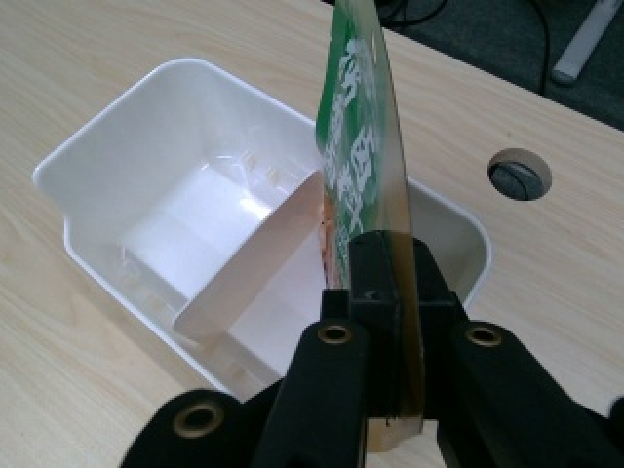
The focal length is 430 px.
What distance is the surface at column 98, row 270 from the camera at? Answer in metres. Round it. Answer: 0.28 metres
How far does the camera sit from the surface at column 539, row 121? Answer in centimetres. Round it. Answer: 34 centimetres
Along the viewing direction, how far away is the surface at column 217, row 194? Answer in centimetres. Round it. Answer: 34 centimetres
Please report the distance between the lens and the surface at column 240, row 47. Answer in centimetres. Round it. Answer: 41 centimetres
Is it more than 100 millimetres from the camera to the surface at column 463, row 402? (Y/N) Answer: N
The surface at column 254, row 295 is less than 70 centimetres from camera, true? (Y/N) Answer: Y
